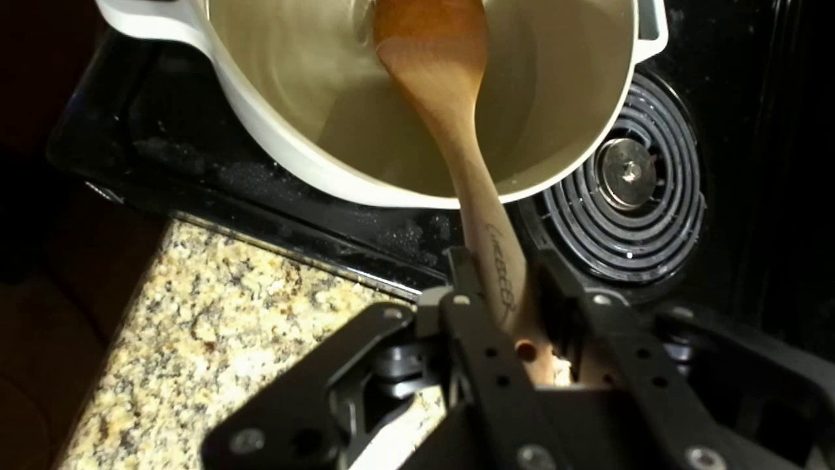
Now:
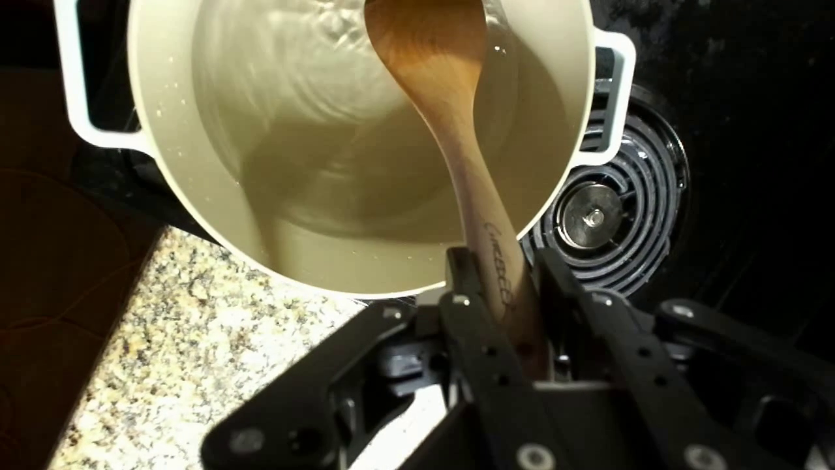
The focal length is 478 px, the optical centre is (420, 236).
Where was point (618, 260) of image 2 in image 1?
[665, 216]
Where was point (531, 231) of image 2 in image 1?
[577, 192]
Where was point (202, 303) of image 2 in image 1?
[209, 348]
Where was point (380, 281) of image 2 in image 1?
hidden
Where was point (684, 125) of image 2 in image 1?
[677, 83]
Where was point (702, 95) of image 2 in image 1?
[682, 57]
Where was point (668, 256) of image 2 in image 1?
[707, 210]
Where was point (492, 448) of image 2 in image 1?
on the gripper
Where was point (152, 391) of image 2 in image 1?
out of view
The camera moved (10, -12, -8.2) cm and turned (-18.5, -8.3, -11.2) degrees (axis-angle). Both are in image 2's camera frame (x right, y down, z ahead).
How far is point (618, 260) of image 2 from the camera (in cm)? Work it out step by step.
Match in image 1: (665, 216)
Lens distortion: small
Without the rotation = (665, 216) rotated by (18.5, 8.3, 11.2) degrees = (793, 109)
Shift in x = 793 − 618 = 175 px
Pixels from centre = 793 − 420 = 373 px
Depth = (focal length × move right − pixels from centre × move ahead) / shift = (478 × 10 − 373 × (-8.2)) / 175 = (4780 − (-3058.6)) / 175 = 7838.6 / 175 = 44.8 cm
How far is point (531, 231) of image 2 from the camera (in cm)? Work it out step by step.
Match in image 1: (577, 192)
Lens distortion: small
Without the rotation = (577, 192) rotated by (18.5, 8.3, 11.2) degrees = (698, 63)
Shift in y = 63 − 231 = -168 px
Pixels from centre = 63 − 236 = -173 px
Depth = (focal length × move down − pixels from centre × move ahead) / shift = (478 × (-12) − (-173) × (-8.2)) / (-168) = (-5736 − 1418.6) / (-168) = -7154.6 / (-168) = 42.6 cm
